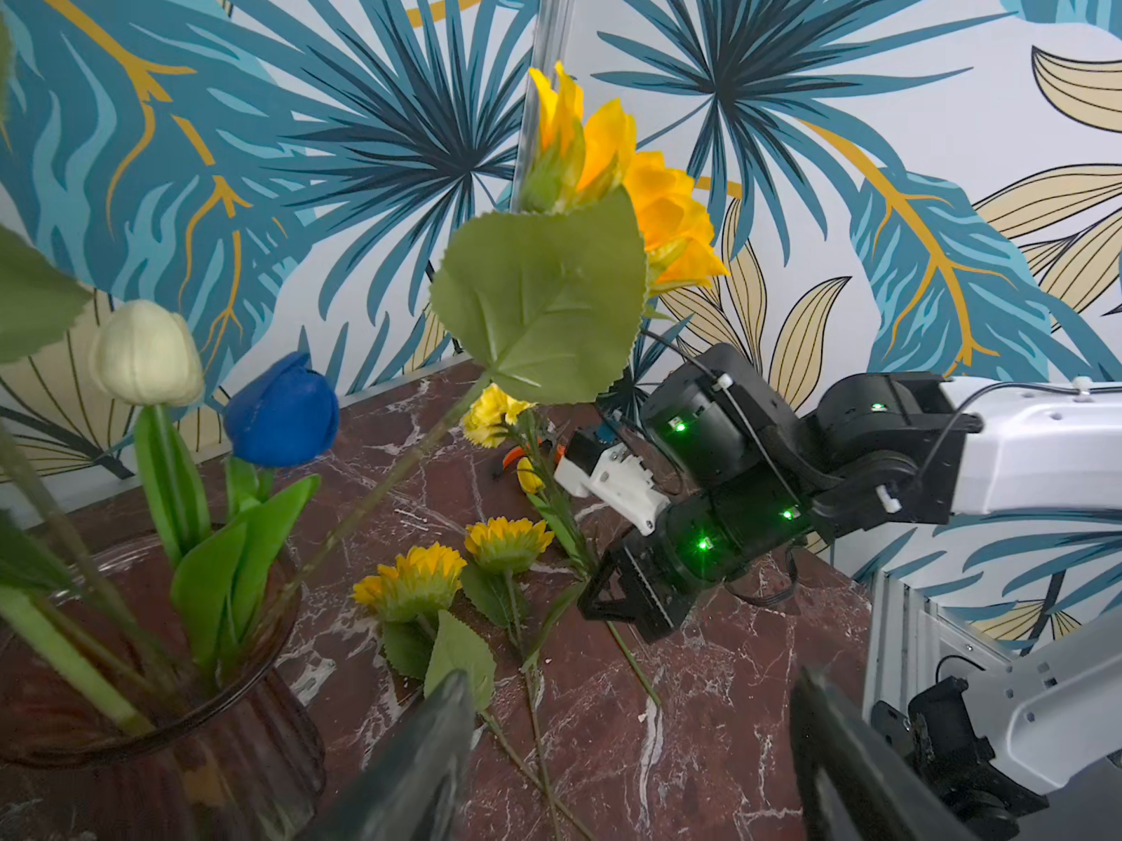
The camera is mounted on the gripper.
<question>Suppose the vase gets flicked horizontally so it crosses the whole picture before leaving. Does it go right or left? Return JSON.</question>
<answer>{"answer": "right"}</answer>
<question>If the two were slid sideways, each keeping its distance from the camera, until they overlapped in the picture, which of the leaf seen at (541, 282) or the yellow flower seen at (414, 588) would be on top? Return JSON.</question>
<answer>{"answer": "the leaf"}</answer>
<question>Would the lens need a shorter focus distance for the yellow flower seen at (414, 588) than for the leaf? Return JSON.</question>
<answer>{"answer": "no"}</answer>
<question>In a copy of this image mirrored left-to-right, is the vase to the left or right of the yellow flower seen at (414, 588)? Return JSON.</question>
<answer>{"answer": "right"}</answer>
